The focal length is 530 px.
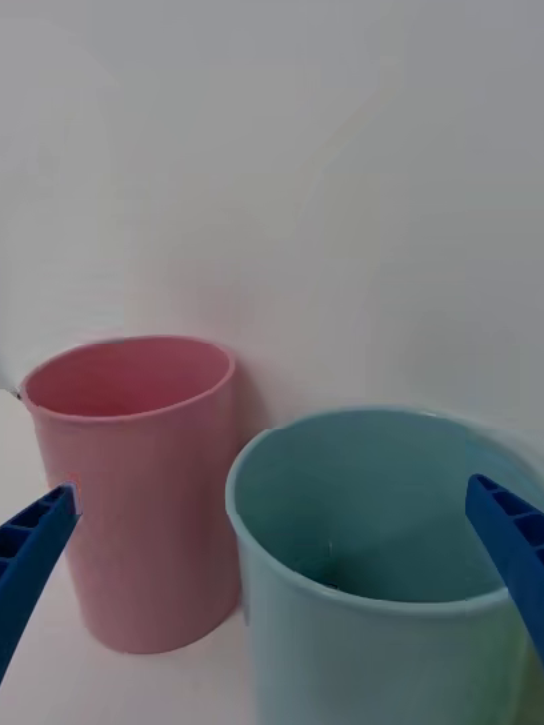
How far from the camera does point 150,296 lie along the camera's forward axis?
519mm

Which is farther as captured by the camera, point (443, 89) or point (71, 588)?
point (71, 588)

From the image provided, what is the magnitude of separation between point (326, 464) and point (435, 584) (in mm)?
112

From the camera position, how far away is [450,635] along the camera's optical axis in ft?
0.663

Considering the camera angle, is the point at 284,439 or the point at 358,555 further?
the point at 358,555

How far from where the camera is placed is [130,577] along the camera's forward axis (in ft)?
1.325

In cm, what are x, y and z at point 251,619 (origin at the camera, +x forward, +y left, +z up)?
(26.5, 1.0, -12.9)

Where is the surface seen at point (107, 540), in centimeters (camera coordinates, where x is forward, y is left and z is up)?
(39.2, 12.3, -13.2)

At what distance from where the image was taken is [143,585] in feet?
1.336

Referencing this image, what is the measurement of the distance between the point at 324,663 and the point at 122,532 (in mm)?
209

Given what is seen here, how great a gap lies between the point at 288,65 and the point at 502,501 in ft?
1.015

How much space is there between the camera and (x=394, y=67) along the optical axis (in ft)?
0.951

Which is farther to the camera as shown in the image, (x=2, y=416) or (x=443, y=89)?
(x=2, y=416)

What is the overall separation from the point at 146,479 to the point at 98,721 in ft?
0.603

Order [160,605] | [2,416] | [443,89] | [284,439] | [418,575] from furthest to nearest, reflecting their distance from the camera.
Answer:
[2,416] > [160,605] > [418,575] > [284,439] > [443,89]

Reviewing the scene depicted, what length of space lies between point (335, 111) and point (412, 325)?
0.143 m

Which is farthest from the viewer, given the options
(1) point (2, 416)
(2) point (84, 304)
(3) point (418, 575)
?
(1) point (2, 416)

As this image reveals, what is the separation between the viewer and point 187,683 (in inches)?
16.11

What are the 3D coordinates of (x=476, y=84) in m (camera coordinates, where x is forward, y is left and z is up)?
(0.265, -0.106, 0.143)

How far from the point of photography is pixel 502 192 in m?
0.273

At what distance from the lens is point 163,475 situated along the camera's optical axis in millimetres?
373

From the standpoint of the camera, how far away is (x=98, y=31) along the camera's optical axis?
44.8cm

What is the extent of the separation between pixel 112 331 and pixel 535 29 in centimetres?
47.8
